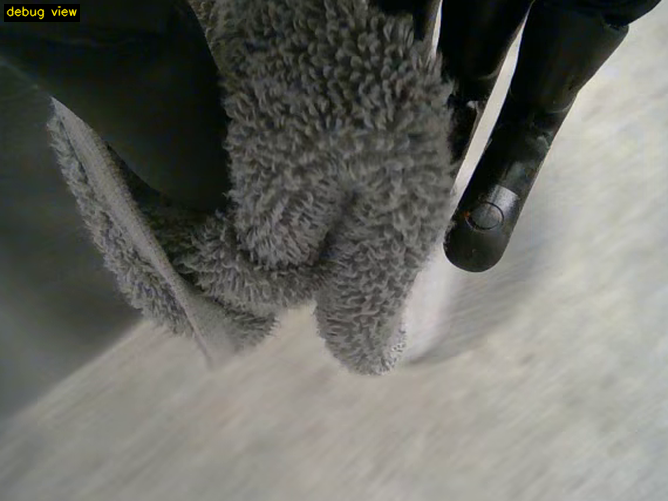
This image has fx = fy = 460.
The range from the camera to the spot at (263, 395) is 54.4 cm.
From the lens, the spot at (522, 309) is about 60.2 cm away.
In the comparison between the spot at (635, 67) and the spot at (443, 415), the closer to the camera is the spot at (443, 415).
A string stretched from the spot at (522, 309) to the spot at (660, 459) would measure 24.3 cm.
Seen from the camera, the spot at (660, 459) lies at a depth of 56.1 cm.
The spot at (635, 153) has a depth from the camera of 68.6 cm.
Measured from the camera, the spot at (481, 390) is 56.7 cm away.
